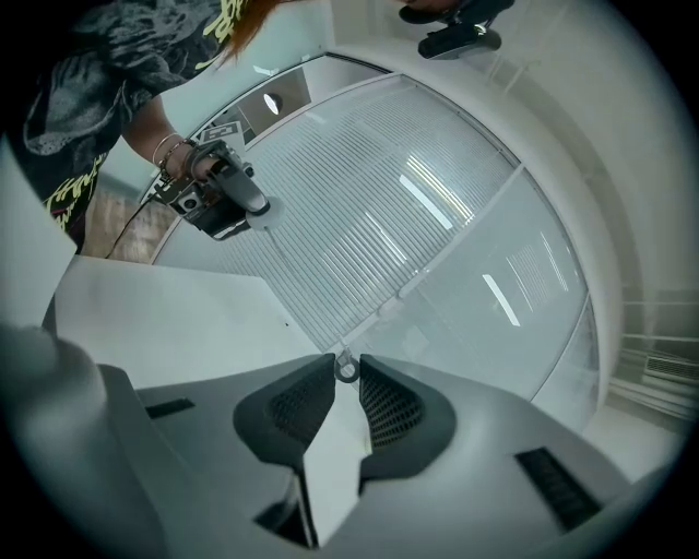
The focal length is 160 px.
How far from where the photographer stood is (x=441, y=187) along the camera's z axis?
2.144 ft

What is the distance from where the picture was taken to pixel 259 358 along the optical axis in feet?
1.018

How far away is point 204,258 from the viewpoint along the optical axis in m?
0.646

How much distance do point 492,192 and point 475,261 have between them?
422 millimetres

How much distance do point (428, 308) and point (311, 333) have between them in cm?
46.2

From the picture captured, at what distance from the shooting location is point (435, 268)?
61.0 centimetres

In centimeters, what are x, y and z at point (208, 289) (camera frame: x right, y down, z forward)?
(-32.4, 2.8, 30.6)

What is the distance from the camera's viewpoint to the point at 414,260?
0.630 metres

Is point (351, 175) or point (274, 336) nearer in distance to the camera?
point (274, 336)

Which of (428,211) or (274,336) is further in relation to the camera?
(428,211)

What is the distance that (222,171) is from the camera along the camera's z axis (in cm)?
15.4

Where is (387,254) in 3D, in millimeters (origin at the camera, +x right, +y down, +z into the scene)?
(140, -87, 633)

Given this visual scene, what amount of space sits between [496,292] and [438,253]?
13.37 inches

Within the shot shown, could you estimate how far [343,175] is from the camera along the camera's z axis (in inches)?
26.17

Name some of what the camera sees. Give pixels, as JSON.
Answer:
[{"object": "small ring", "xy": [346, 370]}]

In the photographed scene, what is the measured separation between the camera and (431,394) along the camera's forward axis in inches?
2.28

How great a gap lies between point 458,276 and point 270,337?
2.299ft

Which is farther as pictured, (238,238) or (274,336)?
(238,238)
